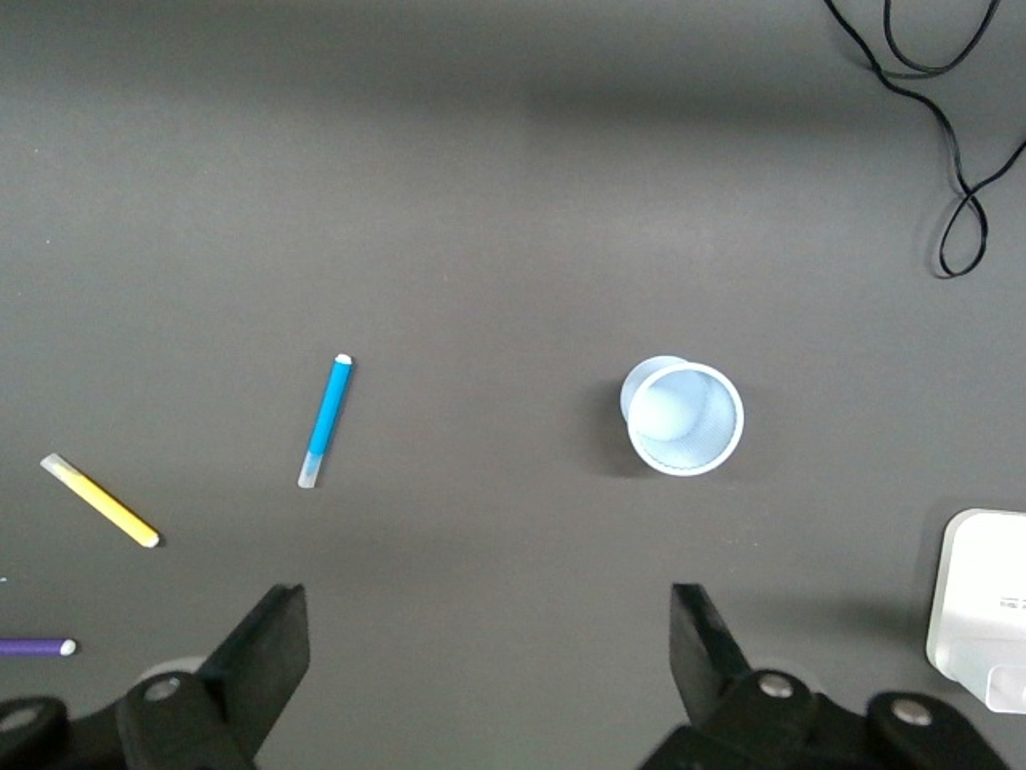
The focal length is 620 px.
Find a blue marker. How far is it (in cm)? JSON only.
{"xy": [340, 372], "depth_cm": 57.4}
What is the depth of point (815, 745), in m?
0.10
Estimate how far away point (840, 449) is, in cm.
58.1
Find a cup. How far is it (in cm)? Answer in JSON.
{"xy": [682, 409], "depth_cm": 55.4}
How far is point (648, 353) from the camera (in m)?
0.57
